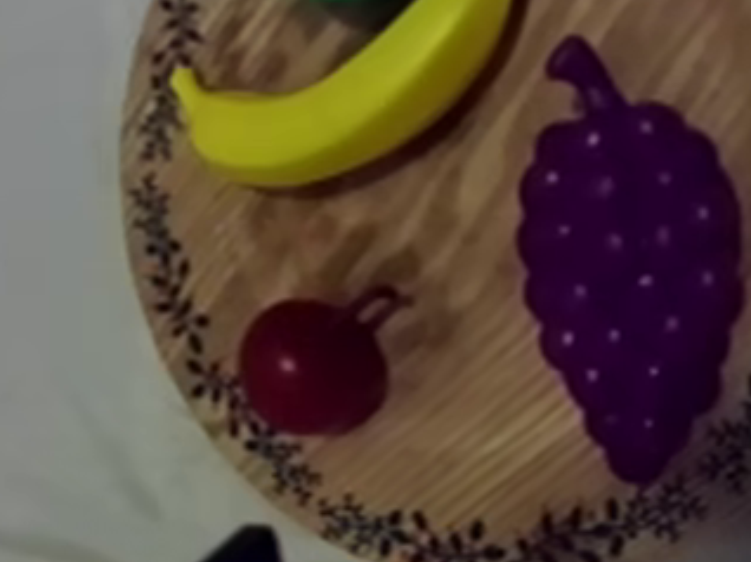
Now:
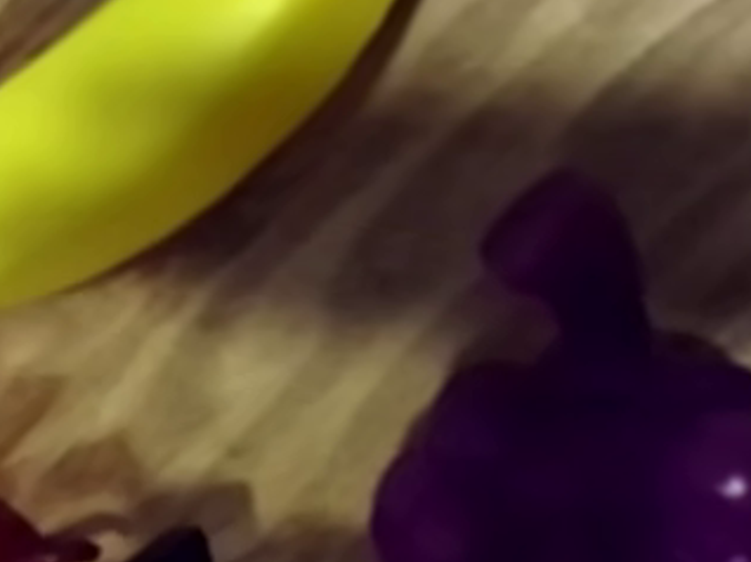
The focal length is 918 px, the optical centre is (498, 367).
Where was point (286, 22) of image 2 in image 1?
[465, 13]
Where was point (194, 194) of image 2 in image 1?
[438, 94]
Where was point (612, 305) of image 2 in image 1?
[590, 74]
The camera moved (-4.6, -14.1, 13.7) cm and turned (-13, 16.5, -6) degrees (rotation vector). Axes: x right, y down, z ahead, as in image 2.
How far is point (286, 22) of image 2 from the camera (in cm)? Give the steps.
In image 1: (465, 13)
Lens distortion: too large to triangulate
Estimated depth ~ 10.5 cm
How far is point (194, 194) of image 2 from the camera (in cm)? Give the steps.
In image 1: (438, 94)
Lens distortion: too large to triangulate
Estimated depth ~ 12.4 cm
